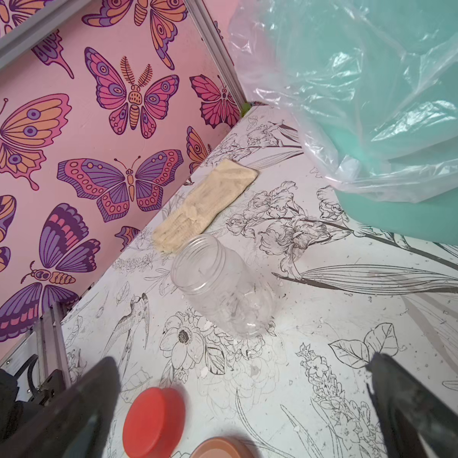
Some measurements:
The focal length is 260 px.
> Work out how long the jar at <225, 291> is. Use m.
approx. 0.134 m
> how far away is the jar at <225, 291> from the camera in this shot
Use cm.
approx. 26.2 cm
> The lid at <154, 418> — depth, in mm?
approx. 293 mm
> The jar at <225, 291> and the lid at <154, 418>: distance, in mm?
approx. 168 mm
